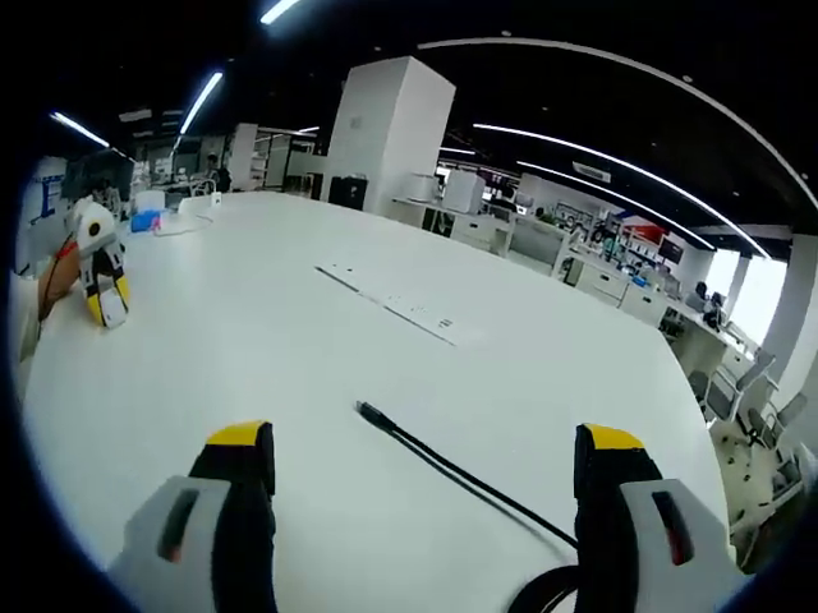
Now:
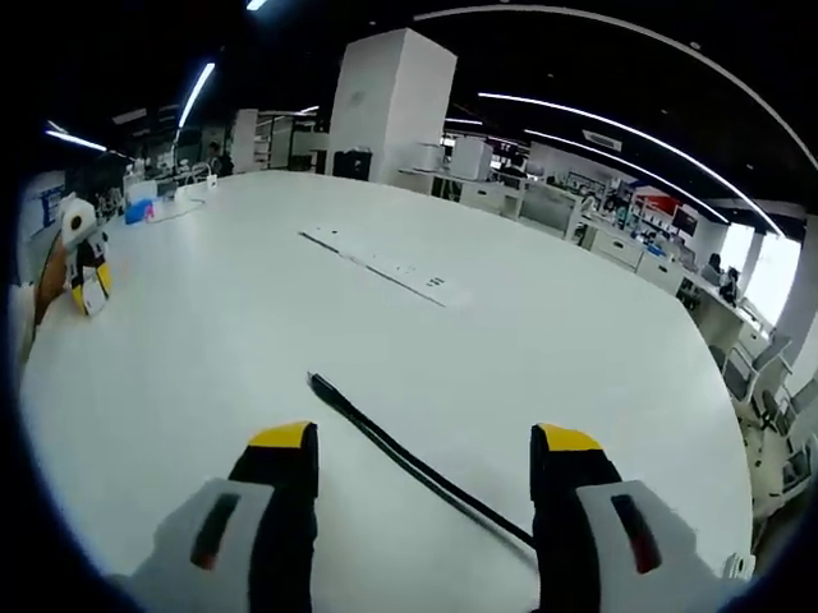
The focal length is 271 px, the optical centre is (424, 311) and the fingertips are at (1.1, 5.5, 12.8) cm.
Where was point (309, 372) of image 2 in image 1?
[359, 401]
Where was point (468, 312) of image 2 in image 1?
[475, 351]
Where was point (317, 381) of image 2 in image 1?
[366, 407]
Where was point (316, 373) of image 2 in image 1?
[365, 402]
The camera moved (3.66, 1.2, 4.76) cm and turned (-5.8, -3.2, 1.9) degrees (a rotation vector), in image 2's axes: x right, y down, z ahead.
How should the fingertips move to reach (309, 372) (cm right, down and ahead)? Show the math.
In image 1: (359, 401)
Lens distortion: small
Without the rotation = (359, 401) rotated by (5.8, 3.2, -1.9) degrees = (379, 372)
Disparity in x = 379 − 309 = 70 px
Pixels from centre = 379 − 424 = -45 px
Depth = (focal length × move right − pixels from centre × move ahead) ÷ disparity = (271 × 3.66 − (-45) × 4.76) ÷ 70 = (991.86 − (-214.2)) ÷ 70 = 1206.06 ÷ 70 = 17.2 cm
Right of the camera ≈ -8.0 cm
Down from the camera ≈ 4.2 cm
Offset = (right, down, depth) − fingertips = (-8.0, 4.2, 17.2) − (1.1, 5.5, 12.8) = (-9.1, -1.3, 4.4) cm
Between the fingers? no
